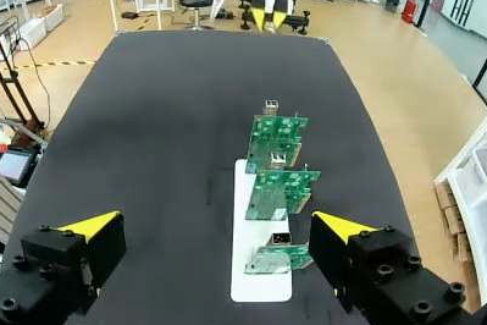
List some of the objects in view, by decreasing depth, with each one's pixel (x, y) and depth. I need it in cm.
- green circuit board: [270, 135], 31.8 cm
- green circuit board: [277, 194], 28.1 cm
- green circuit board: [275, 259], 22.9 cm

